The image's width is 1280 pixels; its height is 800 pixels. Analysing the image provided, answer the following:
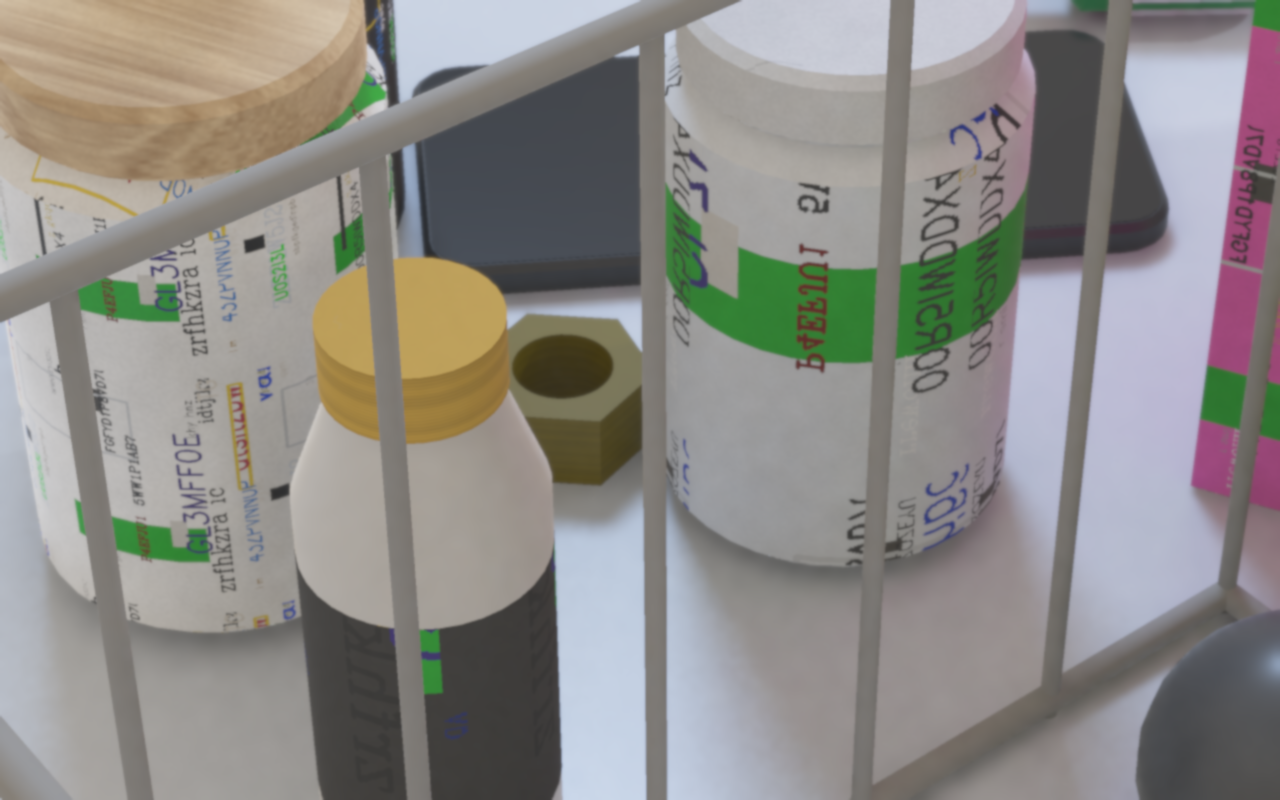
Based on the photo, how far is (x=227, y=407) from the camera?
57.5 cm

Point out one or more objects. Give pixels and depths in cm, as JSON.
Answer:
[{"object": "nut", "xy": [578, 393], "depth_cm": 66.7}, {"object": "bottle", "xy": [456, 543], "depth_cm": 51.1}]

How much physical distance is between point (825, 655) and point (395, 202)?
15.9 centimetres

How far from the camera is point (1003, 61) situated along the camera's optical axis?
1.860 feet

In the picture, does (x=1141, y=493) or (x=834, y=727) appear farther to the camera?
(x=1141, y=493)

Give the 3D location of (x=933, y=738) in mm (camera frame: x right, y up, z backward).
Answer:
(53, -61, -595)

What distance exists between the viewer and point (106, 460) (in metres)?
0.586

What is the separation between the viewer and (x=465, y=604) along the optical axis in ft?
1.698

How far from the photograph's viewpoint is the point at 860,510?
2.009 ft

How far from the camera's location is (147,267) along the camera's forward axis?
21.80 inches

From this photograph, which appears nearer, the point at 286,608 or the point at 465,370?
the point at 465,370

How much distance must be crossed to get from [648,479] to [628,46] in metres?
0.080

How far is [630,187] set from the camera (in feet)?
2.330

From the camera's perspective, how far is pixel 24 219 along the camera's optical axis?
559 millimetres

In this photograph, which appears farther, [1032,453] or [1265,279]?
[1032,453]

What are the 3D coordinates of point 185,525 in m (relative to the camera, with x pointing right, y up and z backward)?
(-0.082, -0.023, -0.591)

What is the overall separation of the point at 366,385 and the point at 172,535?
10.9cm

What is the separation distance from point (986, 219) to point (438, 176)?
17.0 cm
